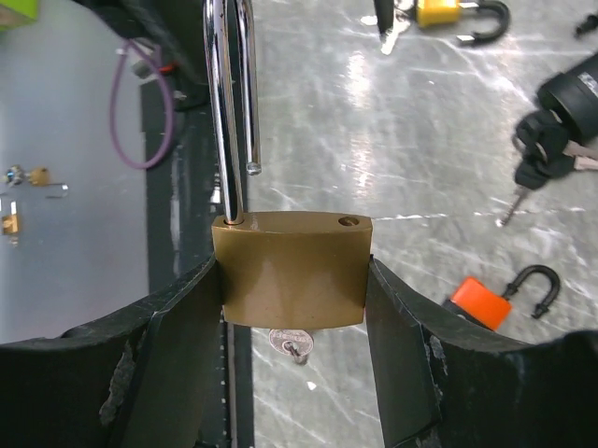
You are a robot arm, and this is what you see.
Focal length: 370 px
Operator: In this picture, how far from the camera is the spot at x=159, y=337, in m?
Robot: 0.081 m.
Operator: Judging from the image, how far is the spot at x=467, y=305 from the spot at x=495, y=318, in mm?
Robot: 23 mm.
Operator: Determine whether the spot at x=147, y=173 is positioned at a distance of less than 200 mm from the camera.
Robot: No.
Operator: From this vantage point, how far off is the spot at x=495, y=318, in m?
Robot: 0.297 m.
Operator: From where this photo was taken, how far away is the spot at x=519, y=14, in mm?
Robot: 311 mm.
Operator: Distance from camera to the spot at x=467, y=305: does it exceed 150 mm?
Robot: Yes.
